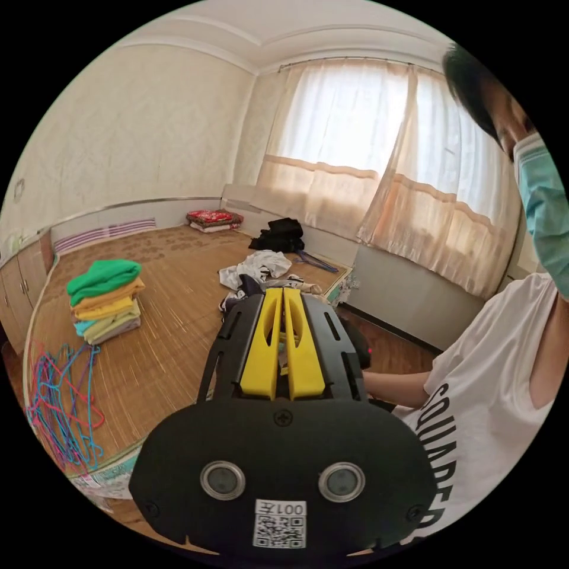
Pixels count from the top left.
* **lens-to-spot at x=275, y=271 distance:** 103.3 centimetres
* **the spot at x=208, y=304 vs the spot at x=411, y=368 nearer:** The spot at x=208, y=304
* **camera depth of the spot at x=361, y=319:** 172.5 centimetres
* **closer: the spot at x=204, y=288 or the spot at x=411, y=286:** The spot at x=204, y=288
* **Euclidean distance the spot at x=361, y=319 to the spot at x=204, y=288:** 159.8 centimetres
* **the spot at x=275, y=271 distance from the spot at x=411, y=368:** 150.8 centimetres
